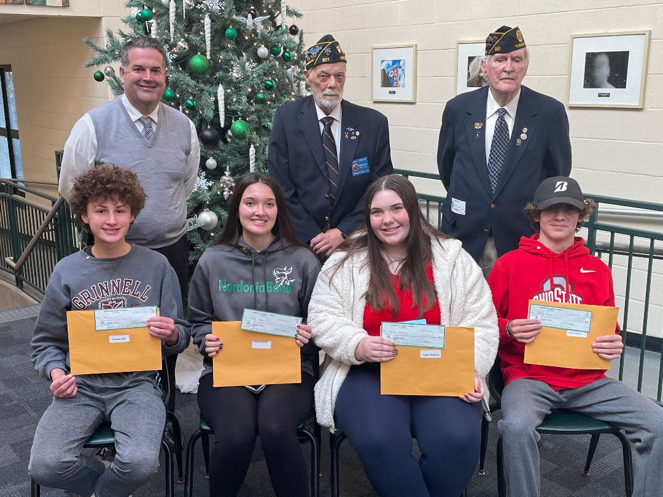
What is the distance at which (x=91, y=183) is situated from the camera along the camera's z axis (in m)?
2.17

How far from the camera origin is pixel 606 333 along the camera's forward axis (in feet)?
7.07

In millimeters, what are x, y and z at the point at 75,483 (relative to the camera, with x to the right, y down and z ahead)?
(-857, 787, 2002)

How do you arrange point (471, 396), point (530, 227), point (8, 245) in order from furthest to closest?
point (8, 245)
point (530, 227)
point (471, 396)

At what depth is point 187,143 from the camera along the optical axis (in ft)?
9.33

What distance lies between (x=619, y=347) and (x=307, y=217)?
141cm

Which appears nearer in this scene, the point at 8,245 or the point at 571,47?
the point at 571,47

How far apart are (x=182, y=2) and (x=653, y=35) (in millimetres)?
2996

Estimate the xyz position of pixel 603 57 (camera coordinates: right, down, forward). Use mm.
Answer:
(1856, -1303, 4070)

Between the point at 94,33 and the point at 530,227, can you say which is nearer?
the point at 530,227

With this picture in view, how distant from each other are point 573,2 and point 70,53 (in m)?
5.57

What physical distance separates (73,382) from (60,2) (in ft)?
17.4

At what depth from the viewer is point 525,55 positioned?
2600mm

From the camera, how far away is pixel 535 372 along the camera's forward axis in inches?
89.1

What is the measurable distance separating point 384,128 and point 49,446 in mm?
1945

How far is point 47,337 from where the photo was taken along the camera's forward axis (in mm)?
2172

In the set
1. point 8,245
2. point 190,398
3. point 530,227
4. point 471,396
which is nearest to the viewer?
point 471,396

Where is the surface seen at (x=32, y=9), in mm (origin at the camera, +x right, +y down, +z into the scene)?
(-3012, -2412, 6023)

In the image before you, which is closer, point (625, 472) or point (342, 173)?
point (625, 472)

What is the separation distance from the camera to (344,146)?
2.80m

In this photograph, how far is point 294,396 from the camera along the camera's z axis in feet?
7.28

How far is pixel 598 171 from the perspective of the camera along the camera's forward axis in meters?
4.29

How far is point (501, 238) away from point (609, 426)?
0.91 m
